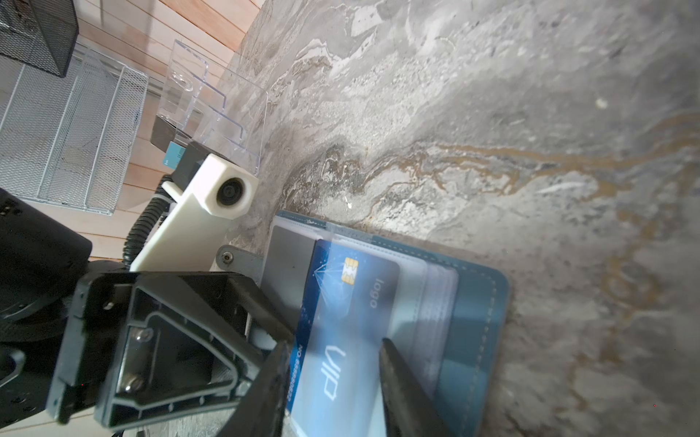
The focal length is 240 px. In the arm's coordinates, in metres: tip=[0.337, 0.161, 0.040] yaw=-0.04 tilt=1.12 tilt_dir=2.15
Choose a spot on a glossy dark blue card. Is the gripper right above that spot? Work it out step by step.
Glossy dark blue card: pixel (341, 321)
Where the gripper would land: (360, 348)
Offset right in the picture ≈ -0.010 m
Offset up in the picture ≈ 0.010 m
Picture right, in the arm's axes = (cos(yaw), sin(yaw)) = (cos(-0.04), sin(-0.04)) = (0.999, -0.040)
Picture up, in the arm's axes = (-sin(yaw), cos(yaw)) = (0.040, 0.999)
Move = offset right · picture right + offset up · picture up = -0.010 · (0.999, -0.040) + 0.010 · (0.040, 0.999) = (-0.010, 0.010) m
New position = tip + move = (0.337, 0.161) + (-0.010, 0.010) = (0.327, 0.171) m
Distance to move = √((-0.010)² + 0.010²) = 0.014 m
Lined up (within 0.02 m)? 0.014 < 0.02, so yes
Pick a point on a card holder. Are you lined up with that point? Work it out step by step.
Card holder: pixel (477, 321)
Where the gripper would land: (360, 348)
Offset right in the picture ≈ 0.047 m
Offset up in the picture ≈ 0.011 m
Picture right, in the arm's axes = (cos(yaw), sin(yaw)) = (cos(-0.04), sin(-0.04)) = (0.999, -0.040)
Picture up, in the arm's axes = (-sin(yaw), cos(yaw)) = (0.040, 0.999)
Move = offset right · picture right + offset up · picture up = 0.047 · (0.999, -0.040) + 0.011 · (0.040, 0.999) = (0.047, 0.009) m
New position = tip + move = (0.337, 0.161) + (0.047, 0.009) = (0.384, 0.170) m
Distance to move = √(0.047² + 0.009²) = 0.048 m
Lined up (within 0.02 m)? 0.048 ≥ 0.02, so no
